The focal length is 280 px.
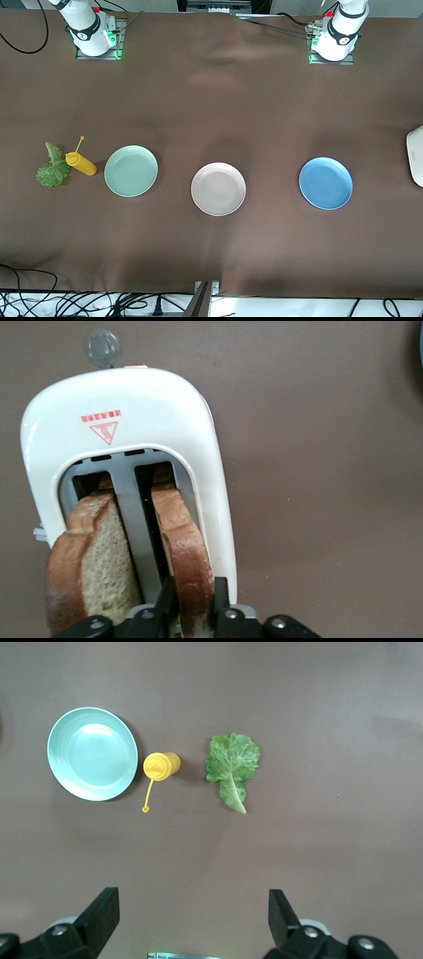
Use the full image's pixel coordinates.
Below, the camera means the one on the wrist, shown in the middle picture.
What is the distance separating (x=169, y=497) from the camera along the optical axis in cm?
17.6

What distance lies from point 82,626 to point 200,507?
0.100 meters

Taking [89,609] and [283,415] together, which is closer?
[89,609]

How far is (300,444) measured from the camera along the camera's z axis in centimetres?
34.7

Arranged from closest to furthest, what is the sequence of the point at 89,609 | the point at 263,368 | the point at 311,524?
the point at 89,609, the point at 263,368, the point at 311,524

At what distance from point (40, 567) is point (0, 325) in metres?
0.291

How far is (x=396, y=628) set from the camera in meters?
0.425

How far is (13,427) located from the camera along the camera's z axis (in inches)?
12.90

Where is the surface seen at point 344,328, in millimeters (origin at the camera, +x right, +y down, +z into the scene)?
(151, -170, 316)

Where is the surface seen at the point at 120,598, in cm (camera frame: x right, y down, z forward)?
(-5.7, 7.4, 17.1)

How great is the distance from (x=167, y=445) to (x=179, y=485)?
28 mm

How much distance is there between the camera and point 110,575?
16.2cm

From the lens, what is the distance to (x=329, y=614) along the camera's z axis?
413 millimetres

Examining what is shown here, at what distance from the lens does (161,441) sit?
177mm

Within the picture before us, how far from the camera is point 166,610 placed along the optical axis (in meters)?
0.126

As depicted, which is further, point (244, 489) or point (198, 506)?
point (244, 489)

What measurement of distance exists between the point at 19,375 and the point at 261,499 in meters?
0.318
